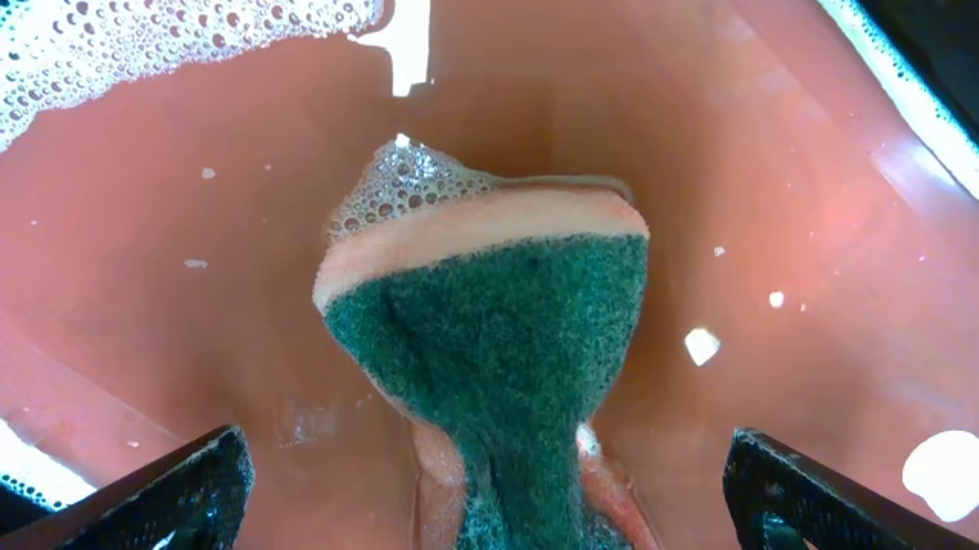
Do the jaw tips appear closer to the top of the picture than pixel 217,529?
Yes.
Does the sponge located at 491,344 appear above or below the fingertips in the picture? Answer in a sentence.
In the picture, the sponge located at 491,344 is above the fingertips.
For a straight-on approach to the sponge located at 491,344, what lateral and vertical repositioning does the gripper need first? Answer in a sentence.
For the TCP to aim directly at the sponge located at 491,344, the required in-plane correction is 0.1 centimetres right and 2.9 centimetres up.
